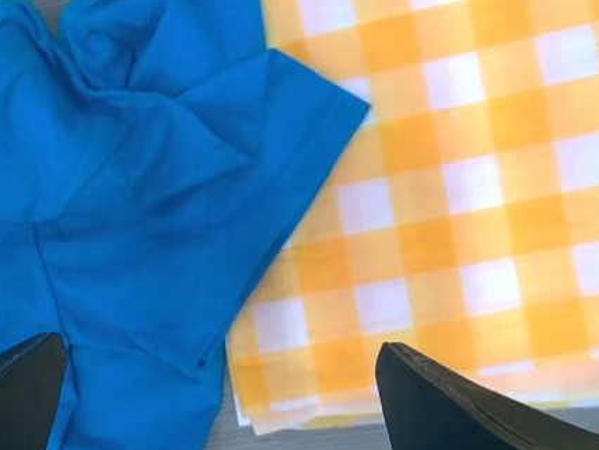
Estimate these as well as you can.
[request] The orange-and-white checked cloth at (487, 230) would linger in the frame longest under a pan in which direction, right or left?
[reply] right
[request] To tow the blue cloth at (133, 160) further from the centre of the photo, which side of it should the rope be tied to, left or right?
[reply] left
[request] Suppose the orange-and-white checked cloth at (487, 230) gets flicked horizontally so it leaves the picture as soon as possible. Does it go left or right?
[reply] right
